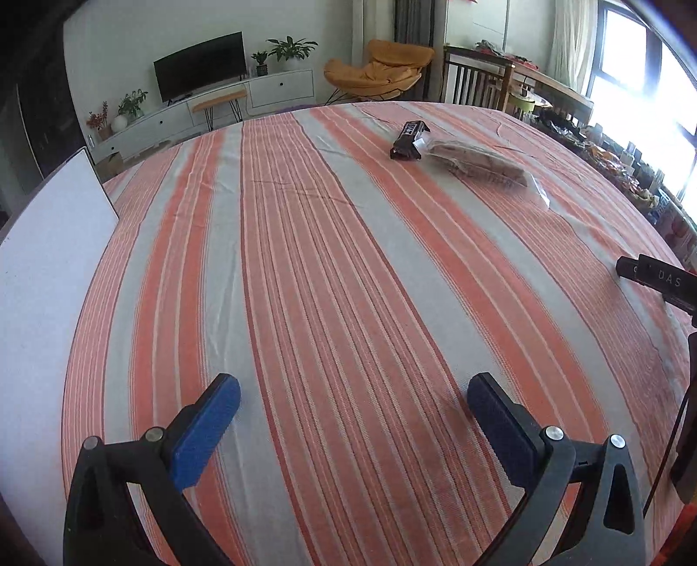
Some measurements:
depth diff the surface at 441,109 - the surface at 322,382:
26.9 cm
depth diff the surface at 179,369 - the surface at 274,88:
-167.1 cm
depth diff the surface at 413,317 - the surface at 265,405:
2.5 cm
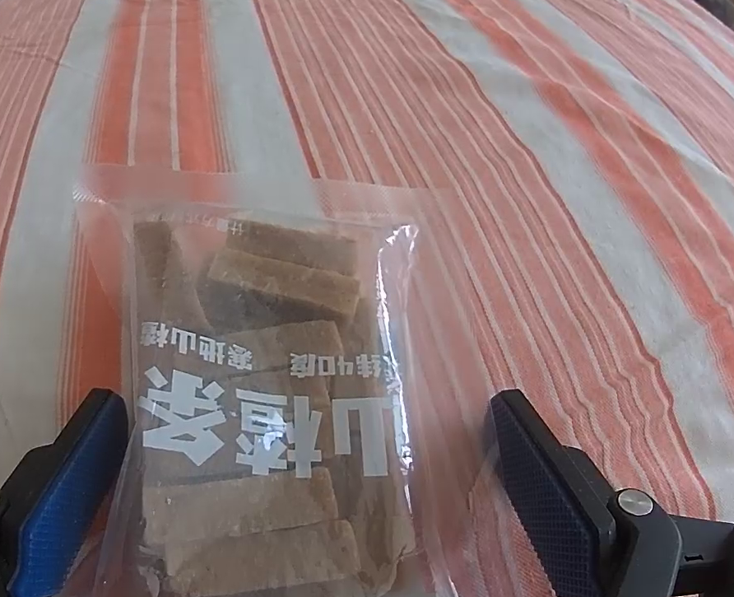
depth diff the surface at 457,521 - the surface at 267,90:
-8.3 cm
